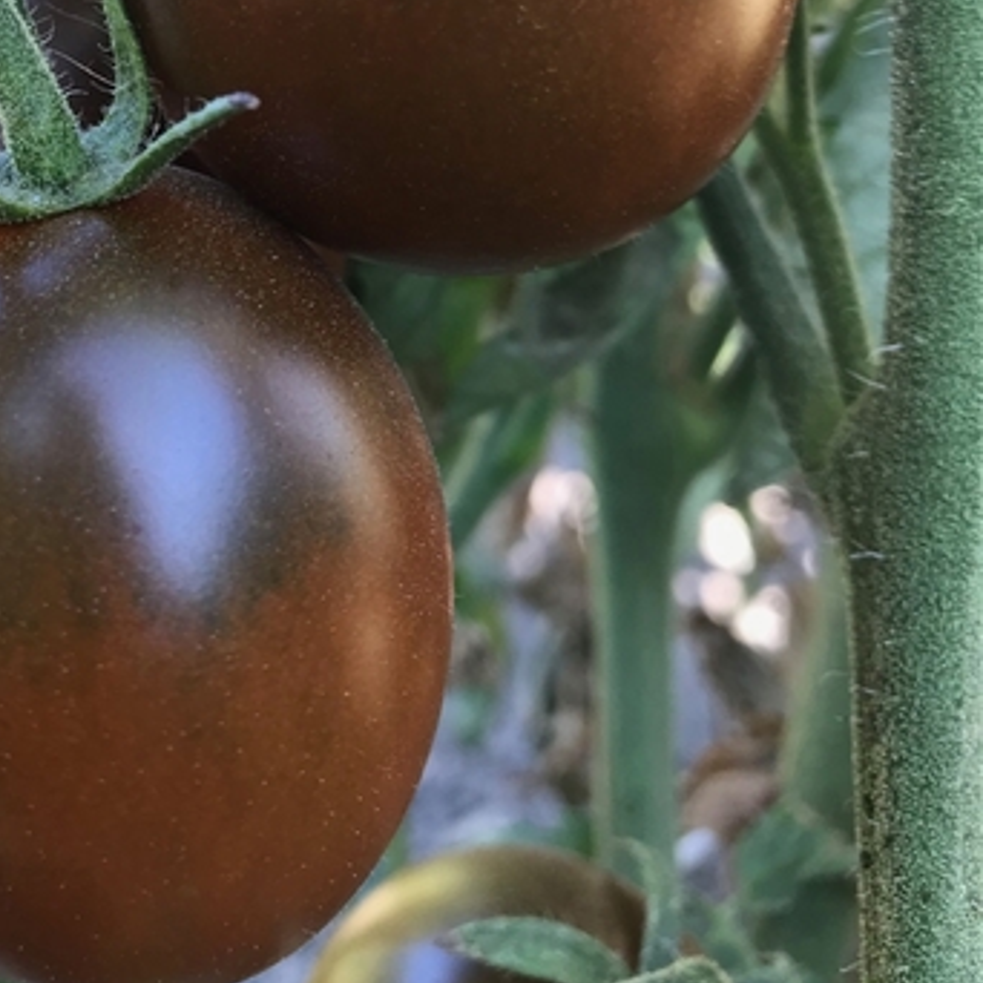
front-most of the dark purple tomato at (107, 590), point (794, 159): The dark purple tomato at (107, 590)
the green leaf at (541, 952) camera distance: 10.3 inches
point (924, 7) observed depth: 8.8 inches
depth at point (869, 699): 9.0 inches
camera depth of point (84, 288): 8.1 inches
